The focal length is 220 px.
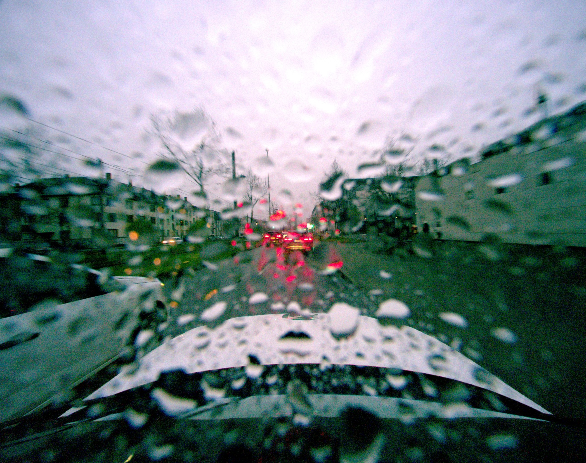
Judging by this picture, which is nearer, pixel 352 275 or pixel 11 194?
pixel 352 275

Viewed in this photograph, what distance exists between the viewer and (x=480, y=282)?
536 cm

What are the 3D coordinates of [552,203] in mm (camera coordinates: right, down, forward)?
(12513, -1284, 10729)

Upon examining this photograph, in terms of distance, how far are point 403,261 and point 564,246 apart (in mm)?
8137

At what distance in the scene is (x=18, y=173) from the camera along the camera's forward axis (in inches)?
530

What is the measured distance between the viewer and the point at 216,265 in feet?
33.4

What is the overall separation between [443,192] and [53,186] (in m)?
30.0

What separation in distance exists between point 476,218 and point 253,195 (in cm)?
2130

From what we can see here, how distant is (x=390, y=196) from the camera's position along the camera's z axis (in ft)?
103

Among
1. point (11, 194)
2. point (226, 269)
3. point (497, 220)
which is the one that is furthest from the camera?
point (11, 194)

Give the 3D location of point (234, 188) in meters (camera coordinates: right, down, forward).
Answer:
(-5.40, -3.54, 19.01)

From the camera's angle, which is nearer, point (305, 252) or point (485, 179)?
point (305, 252)

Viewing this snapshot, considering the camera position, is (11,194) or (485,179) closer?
(485,179)

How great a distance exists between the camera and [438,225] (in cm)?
1788

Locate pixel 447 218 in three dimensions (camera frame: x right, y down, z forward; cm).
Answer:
(1264, -100, 1835)

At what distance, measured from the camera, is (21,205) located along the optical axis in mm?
42202

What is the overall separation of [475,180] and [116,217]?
190 ft

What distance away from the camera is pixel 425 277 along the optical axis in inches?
247

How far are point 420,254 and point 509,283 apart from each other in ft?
18.8

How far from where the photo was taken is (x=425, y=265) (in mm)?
7941

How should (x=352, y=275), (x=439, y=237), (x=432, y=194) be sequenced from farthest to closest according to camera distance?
(x=432, y=194), (x=439, y=237), (x=352, y=275)

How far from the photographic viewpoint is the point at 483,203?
14.8 m

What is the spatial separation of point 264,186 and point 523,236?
72.4ft
